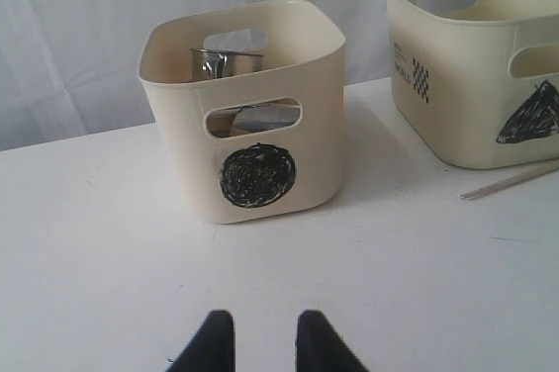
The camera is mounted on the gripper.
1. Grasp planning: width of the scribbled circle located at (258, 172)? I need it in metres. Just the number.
0.068
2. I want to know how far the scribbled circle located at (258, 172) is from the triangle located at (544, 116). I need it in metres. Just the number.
0.264
